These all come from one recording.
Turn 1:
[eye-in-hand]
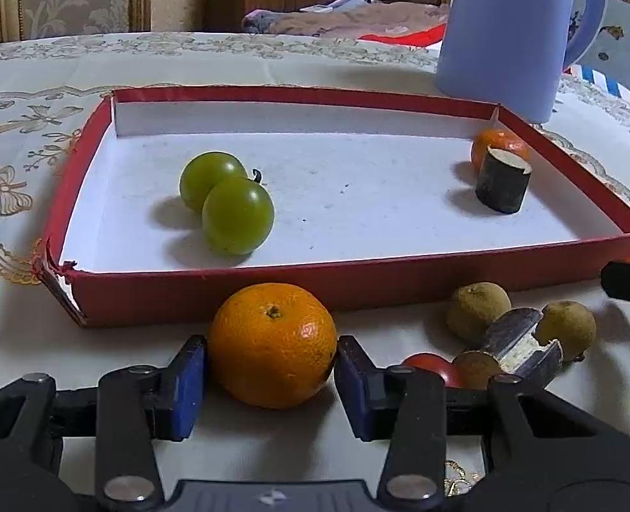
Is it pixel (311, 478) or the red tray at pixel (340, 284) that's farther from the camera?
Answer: the red tray at pixel (340, 284)
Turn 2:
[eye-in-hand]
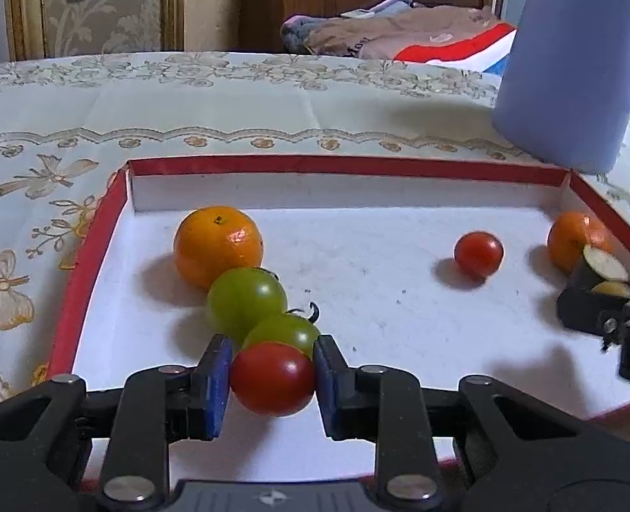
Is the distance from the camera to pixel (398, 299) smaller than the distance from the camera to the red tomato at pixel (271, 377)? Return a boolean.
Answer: false
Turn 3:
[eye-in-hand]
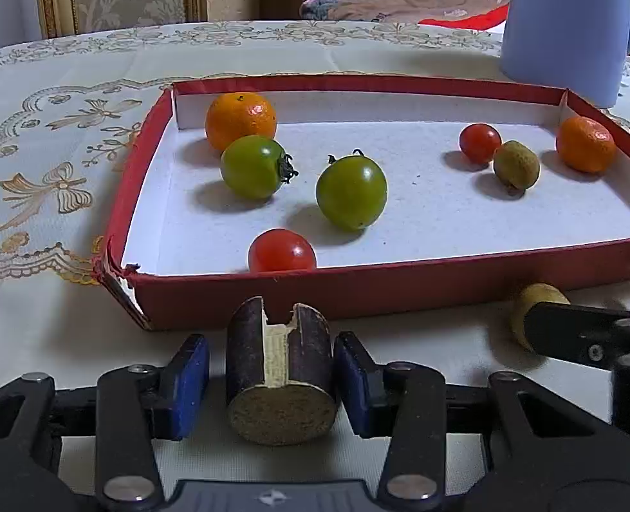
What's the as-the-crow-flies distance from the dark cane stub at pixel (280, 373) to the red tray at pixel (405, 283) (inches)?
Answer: 2.7 inches
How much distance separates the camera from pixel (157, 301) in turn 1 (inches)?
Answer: 6.7 inches
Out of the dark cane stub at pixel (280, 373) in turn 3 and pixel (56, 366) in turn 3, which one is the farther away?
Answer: pixel (56, 366) in turn 3
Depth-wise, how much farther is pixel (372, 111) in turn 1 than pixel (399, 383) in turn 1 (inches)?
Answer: 9.9 inches
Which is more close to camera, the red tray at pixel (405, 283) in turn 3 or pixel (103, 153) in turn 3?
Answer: the red tray at pixel (405, 283) in turn 3
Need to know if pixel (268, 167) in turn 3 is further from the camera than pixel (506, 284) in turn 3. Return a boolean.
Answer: true
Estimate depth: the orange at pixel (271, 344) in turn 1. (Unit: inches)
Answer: 5.4 inches
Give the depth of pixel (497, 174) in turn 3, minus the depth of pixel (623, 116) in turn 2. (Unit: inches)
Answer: -5.3 inches
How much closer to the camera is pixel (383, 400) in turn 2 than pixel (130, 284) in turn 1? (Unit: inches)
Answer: 2.7 inches
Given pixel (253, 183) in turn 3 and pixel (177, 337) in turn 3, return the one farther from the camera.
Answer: pixel (253, 183) in turn 3
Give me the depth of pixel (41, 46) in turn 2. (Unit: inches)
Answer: 28.3 inches
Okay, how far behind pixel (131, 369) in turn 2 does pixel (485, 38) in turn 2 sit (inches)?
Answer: 51.0 inches
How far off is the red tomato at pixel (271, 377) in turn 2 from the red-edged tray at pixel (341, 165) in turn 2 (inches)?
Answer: 7.3 inches
